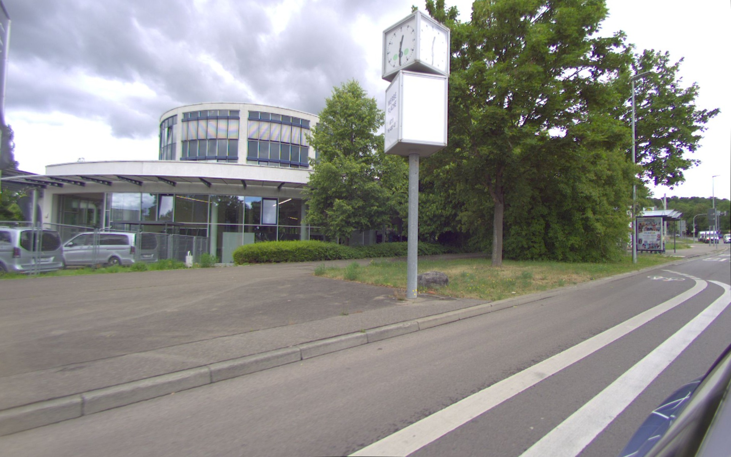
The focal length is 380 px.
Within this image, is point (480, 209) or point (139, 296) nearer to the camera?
point (139, 296)

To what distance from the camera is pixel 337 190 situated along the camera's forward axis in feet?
61.6

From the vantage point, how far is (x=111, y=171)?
23.6m

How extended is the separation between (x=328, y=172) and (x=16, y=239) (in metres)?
12.0

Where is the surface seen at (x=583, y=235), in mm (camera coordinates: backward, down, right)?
(-15407, 465, 9085)

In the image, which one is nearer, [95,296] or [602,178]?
[95,296]

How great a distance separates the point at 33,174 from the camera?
22.2 meters

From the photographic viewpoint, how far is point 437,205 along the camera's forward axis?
2321 centimetres

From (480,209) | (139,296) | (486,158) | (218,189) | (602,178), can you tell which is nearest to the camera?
(139,296)

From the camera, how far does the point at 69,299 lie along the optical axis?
7.14m

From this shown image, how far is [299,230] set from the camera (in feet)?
81.3

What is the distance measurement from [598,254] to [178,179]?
72.9 ft

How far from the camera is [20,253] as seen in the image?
43.6 ft

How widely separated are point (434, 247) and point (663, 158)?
1233cm

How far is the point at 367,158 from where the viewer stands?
20.1 m

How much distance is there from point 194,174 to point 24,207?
14.4 m

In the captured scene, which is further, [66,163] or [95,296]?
[66,163]

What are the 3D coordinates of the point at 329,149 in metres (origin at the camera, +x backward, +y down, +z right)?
(-19.36, -3.66, -1.58)

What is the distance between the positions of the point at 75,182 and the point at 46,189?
4118 millimetres

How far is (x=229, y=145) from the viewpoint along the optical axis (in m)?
33.2

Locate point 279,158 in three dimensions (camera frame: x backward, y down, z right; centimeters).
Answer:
(-3416, -574, -735)

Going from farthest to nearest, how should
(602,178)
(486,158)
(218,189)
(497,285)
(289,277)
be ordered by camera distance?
(218,189)
(602,178)
(486,158)
(289,277)
(497,285)

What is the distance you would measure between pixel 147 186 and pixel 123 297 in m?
18.4
